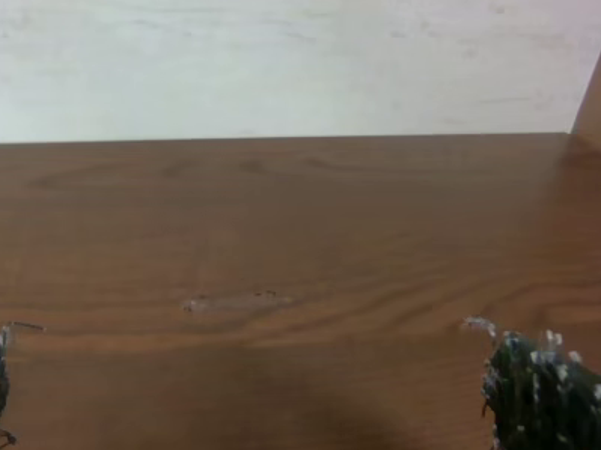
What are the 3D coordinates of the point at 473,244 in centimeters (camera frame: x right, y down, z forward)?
(15.5, 1.7, 47.0)

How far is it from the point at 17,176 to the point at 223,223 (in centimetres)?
24.3

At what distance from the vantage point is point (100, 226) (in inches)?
16.96

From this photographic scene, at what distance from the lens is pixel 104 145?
1.900ft

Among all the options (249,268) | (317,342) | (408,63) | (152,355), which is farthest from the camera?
(408,63)

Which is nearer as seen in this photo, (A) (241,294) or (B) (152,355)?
(B) (152,355)

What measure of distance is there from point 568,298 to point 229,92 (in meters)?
0.411

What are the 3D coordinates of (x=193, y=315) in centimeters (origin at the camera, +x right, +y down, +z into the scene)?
(-7.8, 6.5, 34.8)

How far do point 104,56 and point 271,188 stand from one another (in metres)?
0.250

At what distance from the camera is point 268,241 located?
1.440 ft

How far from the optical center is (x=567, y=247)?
0.481 metres

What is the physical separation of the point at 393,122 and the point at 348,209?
224mm

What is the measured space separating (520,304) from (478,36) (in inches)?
15.08

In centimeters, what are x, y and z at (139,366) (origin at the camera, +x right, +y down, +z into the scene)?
(-10.3, 9.1, 30.4)

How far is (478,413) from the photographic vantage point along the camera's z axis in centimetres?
30.8

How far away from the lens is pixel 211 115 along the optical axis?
60.4 cm

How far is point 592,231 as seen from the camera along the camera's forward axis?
20.11 inches

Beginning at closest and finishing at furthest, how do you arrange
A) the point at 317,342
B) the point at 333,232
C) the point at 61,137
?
the point at 317,342
the point at 333,232
the point at 61,137

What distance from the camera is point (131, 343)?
319mm

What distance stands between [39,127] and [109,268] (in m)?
0.286

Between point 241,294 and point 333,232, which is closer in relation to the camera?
point 241,294

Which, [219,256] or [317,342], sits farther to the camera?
[219,256]

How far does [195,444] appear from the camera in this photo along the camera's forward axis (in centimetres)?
26.5
